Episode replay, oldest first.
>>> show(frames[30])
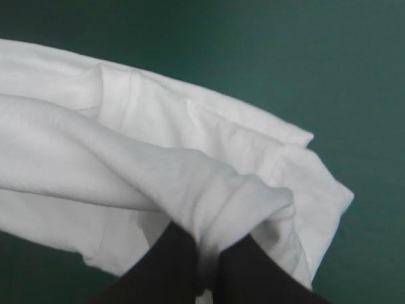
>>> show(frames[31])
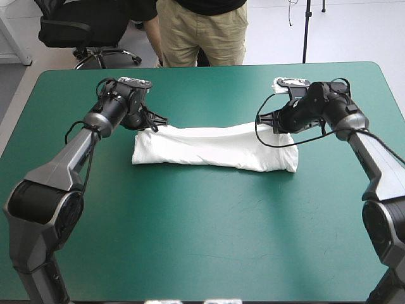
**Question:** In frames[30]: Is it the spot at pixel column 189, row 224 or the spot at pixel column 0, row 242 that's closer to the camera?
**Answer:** The spot at pixel column 189, row 224.

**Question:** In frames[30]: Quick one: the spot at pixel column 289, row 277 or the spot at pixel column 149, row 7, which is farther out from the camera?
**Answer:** The spot at pixel column 149, row 7.

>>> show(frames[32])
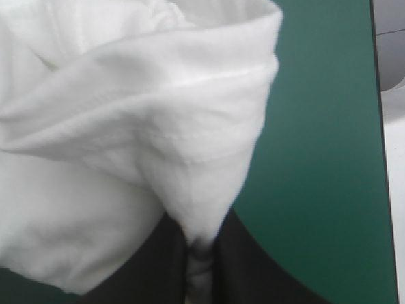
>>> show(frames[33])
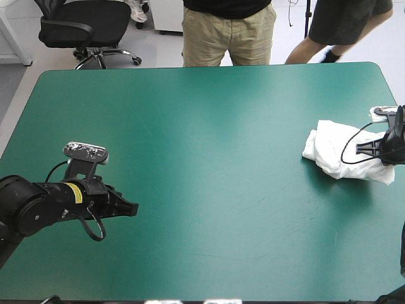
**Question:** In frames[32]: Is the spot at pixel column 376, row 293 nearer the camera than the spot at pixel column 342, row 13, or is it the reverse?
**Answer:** The spot at pixel column 342, row 13.

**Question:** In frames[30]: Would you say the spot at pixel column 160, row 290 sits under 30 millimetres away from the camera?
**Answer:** No.

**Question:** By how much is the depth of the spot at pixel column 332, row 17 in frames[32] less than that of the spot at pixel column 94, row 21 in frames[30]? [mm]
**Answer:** 40 millimetres.

